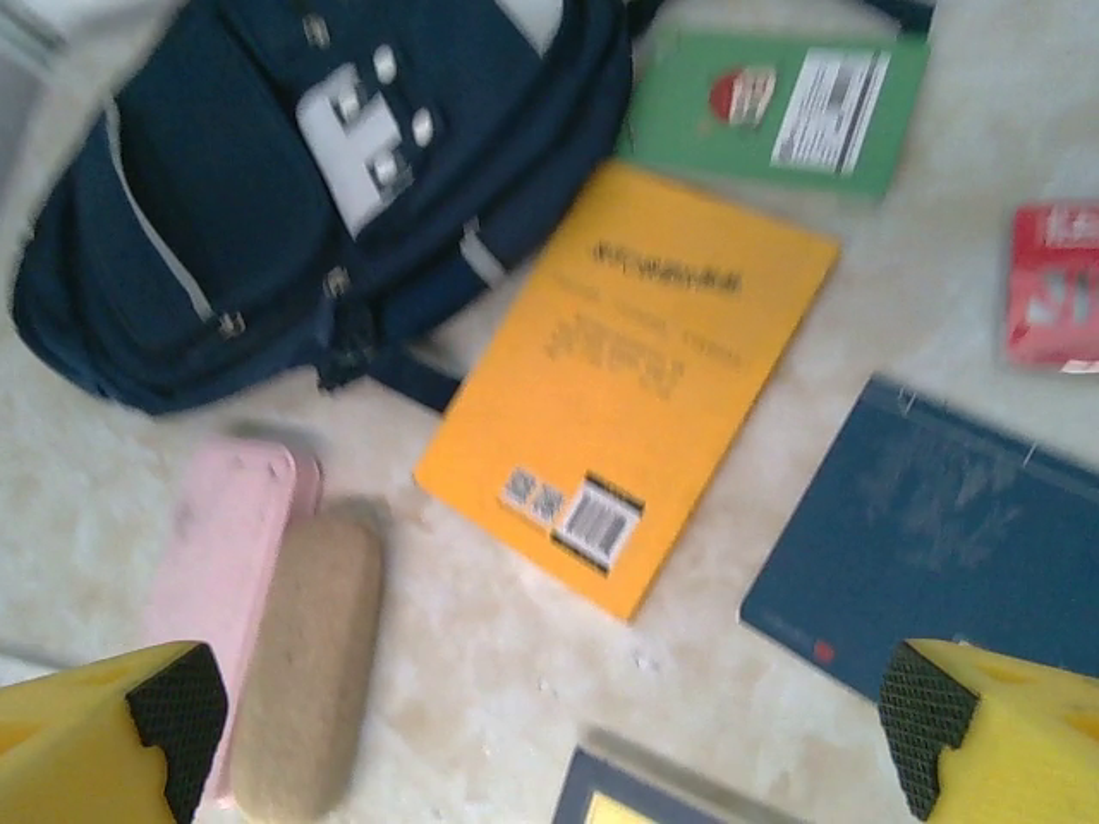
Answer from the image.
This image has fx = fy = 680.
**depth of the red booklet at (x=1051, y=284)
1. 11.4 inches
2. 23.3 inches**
1.

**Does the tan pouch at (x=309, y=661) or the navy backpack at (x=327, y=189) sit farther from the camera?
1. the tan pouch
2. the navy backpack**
2.

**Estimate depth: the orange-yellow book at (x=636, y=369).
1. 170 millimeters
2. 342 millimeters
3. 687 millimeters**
2.

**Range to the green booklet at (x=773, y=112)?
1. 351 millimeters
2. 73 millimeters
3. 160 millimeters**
1.

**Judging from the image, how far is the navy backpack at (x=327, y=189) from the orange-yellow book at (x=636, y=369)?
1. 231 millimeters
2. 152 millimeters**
1.

